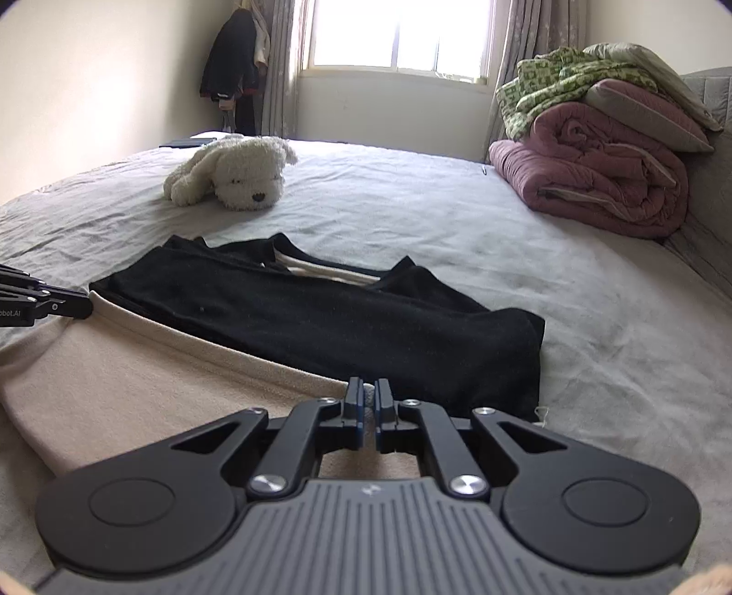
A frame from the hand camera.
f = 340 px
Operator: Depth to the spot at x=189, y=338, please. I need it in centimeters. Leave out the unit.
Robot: 18.4
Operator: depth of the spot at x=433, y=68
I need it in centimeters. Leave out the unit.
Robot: 201.9
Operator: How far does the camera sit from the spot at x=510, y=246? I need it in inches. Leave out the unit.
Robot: 18.2
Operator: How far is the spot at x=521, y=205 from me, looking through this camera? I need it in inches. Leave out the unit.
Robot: 28.4
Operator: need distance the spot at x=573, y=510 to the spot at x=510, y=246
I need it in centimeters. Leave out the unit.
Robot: 46.8
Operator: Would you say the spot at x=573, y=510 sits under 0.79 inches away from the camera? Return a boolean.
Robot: false
